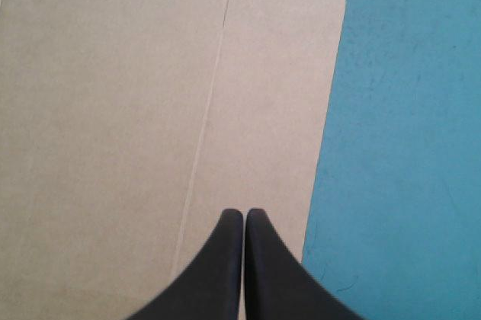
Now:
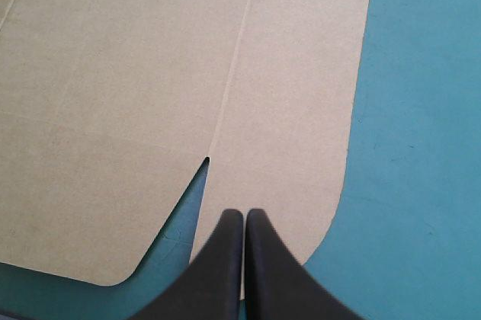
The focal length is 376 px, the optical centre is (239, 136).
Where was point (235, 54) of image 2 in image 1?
[189, 193]
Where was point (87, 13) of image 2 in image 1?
[37, 155]
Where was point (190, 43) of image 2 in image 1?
[143, 183]
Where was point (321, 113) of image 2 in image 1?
hidden
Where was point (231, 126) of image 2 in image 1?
hidden
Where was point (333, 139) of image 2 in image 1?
hidden
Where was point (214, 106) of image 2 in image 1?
[169, 251]
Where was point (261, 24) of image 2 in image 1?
[214, 157]
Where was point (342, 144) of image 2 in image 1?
hidden
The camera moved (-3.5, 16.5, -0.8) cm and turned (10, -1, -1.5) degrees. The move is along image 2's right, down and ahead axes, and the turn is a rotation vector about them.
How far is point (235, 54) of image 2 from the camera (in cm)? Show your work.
Match in image 1: (189, 193)
Lens distortion: small
With the camera's turn undone = (189, 193) rotated by (-10, 1, 1.5) degrees = (191, 261)
Disparity in y = 261 - 54 = 207 px
Pixels from centre = 261 - 136 = 125 px
Depth = (focal length * move down - pixels from centre * move ahead) / disparity = (376 * 16.5 - 125 * (-0.8)) / 207 = (6204 - (-100)) / 207 = 6304 / 207 = 30.5 cm
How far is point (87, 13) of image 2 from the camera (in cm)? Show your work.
Match in image 1: (37, 155)
Lens distortion: small
With the camera's turn undone = (37, 155) rotated by (-10, 1, 1.5) degrees = (40, 216)
Disparity in y = 216 - 13 = 203 px
Pixels from centre = 216 - 136 = 80 px
Depth = (focal length * move down - pixels from centre * move ahead) / disparity = (376 * 16.5 - 80 * (-0.8)) / 203 = (6204 - (-64)) / 203 = 6268 / 203 = 30.9 cm
